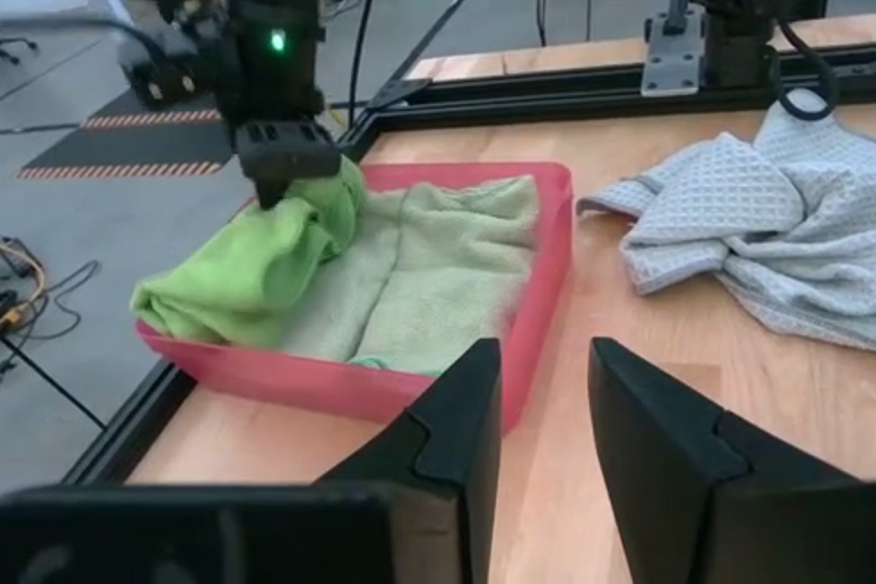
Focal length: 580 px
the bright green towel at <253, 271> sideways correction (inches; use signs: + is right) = -6.2
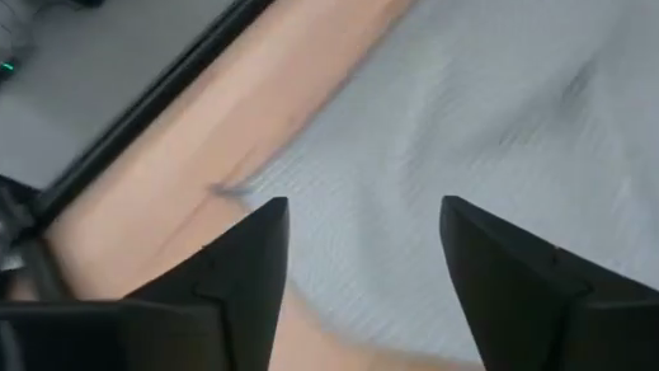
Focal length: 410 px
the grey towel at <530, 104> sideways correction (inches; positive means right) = +5.2
